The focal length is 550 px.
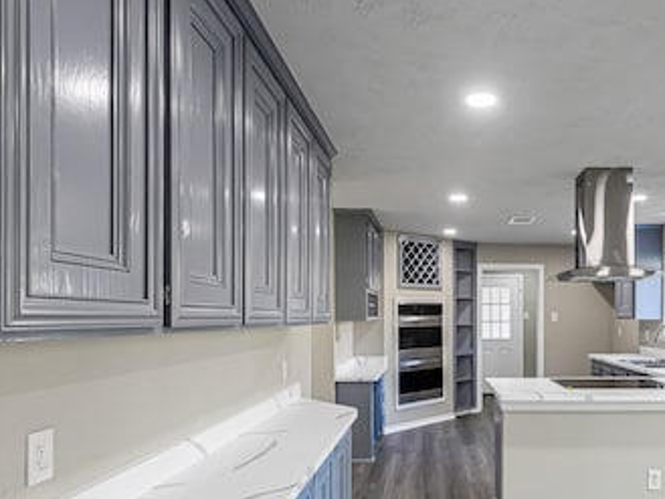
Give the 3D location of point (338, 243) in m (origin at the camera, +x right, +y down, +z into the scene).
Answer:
(0.10, -0.04, 5.32)

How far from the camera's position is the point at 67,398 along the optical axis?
148 centimetres

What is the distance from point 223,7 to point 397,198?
3.05m

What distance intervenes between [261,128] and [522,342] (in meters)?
6.83

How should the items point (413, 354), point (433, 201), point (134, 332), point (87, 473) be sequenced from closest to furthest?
point (134, 332) < point (87, 473) < point (433, 201) < point (413, 354)

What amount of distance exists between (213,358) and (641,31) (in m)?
2.03

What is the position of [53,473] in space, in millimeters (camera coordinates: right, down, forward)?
(-646, 543, 1405)

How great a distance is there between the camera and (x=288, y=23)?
2.01 m

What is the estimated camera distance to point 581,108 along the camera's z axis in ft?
8.22

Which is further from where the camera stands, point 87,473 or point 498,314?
point 498,314

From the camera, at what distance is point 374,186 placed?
14.1 feet

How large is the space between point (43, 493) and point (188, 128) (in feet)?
3.08

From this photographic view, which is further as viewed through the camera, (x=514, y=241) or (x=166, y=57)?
(x=514, y=241)

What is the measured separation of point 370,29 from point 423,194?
259 centimetres

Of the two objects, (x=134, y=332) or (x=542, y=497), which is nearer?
(x=134, y=332)

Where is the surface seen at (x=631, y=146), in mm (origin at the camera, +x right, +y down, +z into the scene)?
(1759, -607, 3002)

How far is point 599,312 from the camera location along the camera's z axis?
23.0 feet

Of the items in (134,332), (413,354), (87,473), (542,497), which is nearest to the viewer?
(134,332)

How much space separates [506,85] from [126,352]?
1794 mm

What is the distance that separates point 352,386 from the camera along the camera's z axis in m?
4.89

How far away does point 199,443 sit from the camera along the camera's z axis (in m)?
2.07

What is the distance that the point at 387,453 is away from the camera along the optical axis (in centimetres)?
517

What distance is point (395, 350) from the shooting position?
6083mm
